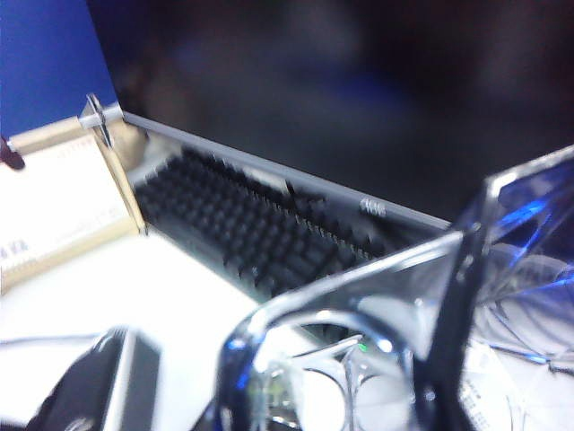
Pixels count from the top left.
Query: How much more distant than the spot at (63,198) is the surface at (261,183), in centimetres? Just the number.
Result: 8.8
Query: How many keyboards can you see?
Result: Just one.
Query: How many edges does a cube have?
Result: A cube has twelve edges.
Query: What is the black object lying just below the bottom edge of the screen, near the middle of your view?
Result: A computer keyboard.
Query: Can you estimate how far the spot at (63,198) is from the surface at (1,298), in centimetres? Just the number.
Result: 14.0
Query: the depth at the black keyboard at (252,225), in centimetres? Just the number.
Result: 50.6
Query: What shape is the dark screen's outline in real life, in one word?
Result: Rectangular
